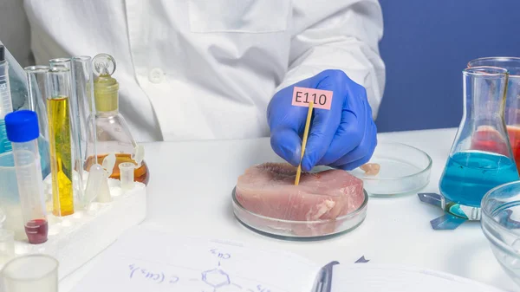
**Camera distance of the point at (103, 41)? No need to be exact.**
Roughly 88 cm

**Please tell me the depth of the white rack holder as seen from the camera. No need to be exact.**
Roughly 62 cm

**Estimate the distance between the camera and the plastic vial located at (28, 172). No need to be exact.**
Roughly 58 cm

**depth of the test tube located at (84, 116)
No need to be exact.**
Roughly 65 cm

